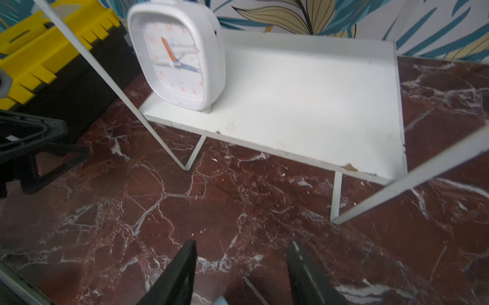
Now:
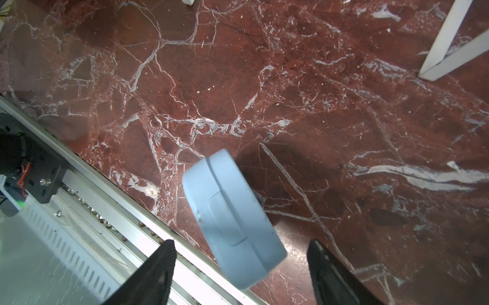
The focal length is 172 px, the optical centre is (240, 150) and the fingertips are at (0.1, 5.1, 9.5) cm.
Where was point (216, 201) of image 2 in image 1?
out of view
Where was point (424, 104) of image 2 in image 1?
[338, 238]
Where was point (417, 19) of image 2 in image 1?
[320, 187]
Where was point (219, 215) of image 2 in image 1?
out of view
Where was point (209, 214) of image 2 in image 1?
out of view
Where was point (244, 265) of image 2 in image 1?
out of view
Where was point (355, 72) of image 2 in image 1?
[296, 218]
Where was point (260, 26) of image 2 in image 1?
[235, 186]
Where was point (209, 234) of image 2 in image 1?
out of view
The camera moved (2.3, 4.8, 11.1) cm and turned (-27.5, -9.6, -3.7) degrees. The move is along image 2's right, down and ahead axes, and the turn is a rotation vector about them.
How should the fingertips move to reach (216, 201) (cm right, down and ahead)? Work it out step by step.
Same point in image 1: out of view, so can't triangulate
Depth ~ 10.6 cm
Right of the camera ~ -1.5 cm
Down from the camera ~ 2.9 cm
Offset = (right, down, depth) - fingertips = (-1.5, 2.9, 10.6) - (0.1, 5.1, 9.5) = (-1.6, -2.2, 1.1) cm
Would closing now pinch that exact spot? no
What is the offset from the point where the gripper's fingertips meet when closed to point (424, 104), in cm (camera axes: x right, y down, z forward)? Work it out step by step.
Same point in image 1: (338, 238)
Lens distortion: small
Without the rotation = (338, 238) rotated by (27.5, 9.6, 3.7) degrees = (361, 159)
Disparity in x = 361 - 424 = -63 px
Pixels from centre = 361 - 240 = 121 px
Depth = (focal length * move right - pixels from centre * move ahead) / disparity = (172 * 2.3 - 121 * 11.1) / (-63) = (395.6 - 1343.1) / (-63) = -947.5 / (-63) = 15.0 cm
Right of the camera ~ 16.1 cm
Down from the camera ~ -3.8 cm
Offset = (right, down, depth) - fingertips = (16.1, -3.8, 15.0) - (0.1, 5.1, 9.5) = (16.0, -8.9, 5.5) cm
Would closing now pinch that exact spot? no
